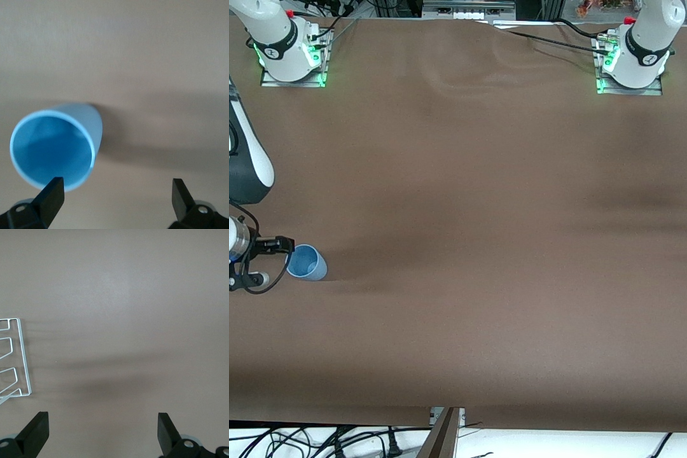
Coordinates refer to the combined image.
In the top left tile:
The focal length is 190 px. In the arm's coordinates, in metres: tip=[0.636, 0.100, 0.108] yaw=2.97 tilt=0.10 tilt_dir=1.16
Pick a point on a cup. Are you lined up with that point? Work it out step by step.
Cup: at (54, 145)
Where the gripper would land: (125, 139)
Gap right in the image ~ -0.088 m
Gap up in the image ~ 0.007 m, ignoring height (the point only appears below the landing spot because of the viewpoint)
Image right, in the arm's axes = (cos(yaw), sin(yaw)) = (cos(2.97), sin(2.97)) = (-0.985, 0.171)
Image up, in the arm's axes = (-sin(yaw), cos(yaw)) = (-0.171, -0.985)
Move = gap right * image right + gap up * image up = -0.088 * (-0.985, 0.171) + 0.007 * (-0.171, -0.985) = (0.085, -0.022) m
Target = tip + move = (0.636, 0.100) + (0.085, -0.022) = (0.721, 0.078) m
Length of the move = sqrt(0.085**2 + (-0.022)**2) = 0.088 m
Lined up (within 0.02 m)? 0.088 >= 0.02, so no
